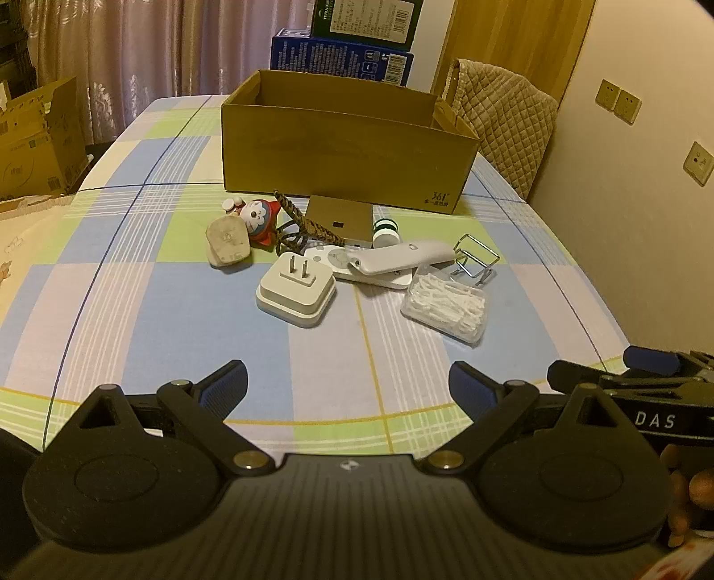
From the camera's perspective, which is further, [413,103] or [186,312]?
[413,103]

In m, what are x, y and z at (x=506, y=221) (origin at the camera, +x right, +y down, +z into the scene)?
(0.262, -0.105, 0.507)

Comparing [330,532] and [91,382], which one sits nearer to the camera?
[330,532]

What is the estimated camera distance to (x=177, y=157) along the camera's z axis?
1.585 ft

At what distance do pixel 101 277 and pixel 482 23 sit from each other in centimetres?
102.6

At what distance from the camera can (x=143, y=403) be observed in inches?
3.14

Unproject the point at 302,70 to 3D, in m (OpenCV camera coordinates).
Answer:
(-0.091, -0.419, 0.556)

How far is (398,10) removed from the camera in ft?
1.559

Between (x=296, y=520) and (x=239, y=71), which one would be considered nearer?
(x=296, y=520)

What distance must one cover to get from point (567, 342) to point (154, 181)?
24.08 inches

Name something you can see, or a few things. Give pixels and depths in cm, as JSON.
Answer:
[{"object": "cardboard box", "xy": [343, 151], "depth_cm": 39.8}, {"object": "plug adapter", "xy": [295, 289], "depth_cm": 29.6}, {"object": "bench", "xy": [169, 312], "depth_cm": 28.4}]

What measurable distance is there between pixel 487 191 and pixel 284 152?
1.253ft

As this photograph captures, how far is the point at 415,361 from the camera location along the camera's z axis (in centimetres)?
29.5

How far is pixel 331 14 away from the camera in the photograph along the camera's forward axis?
1.555 ft

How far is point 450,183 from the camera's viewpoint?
440mm

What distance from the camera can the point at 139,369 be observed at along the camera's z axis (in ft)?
0.779

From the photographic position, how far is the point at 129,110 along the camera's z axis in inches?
50.70

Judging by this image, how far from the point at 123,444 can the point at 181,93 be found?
1.747 metres
